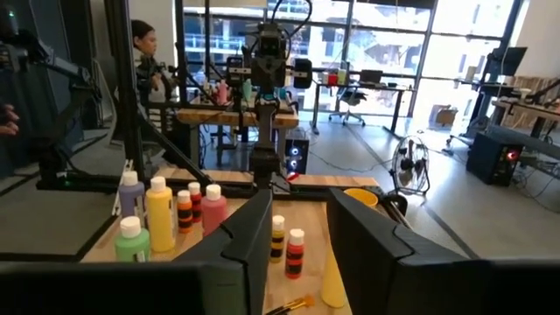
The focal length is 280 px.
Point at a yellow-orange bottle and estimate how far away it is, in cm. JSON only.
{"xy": [162, 226], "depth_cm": 58.1}
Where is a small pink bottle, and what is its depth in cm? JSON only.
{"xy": [214, 204], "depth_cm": 54.0}
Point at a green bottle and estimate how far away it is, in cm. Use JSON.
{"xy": [133, 239], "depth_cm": 42.6}
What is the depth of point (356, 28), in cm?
424.5
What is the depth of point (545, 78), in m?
3.69
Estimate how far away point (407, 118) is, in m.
4.82
